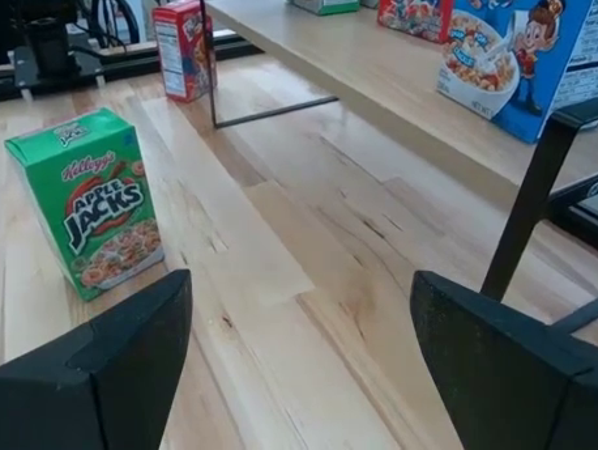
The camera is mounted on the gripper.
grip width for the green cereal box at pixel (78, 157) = 7 centimetres
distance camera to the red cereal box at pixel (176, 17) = 53 centimetres
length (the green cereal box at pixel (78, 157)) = 12 centimetres
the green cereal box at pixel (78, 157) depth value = 26 centimetres
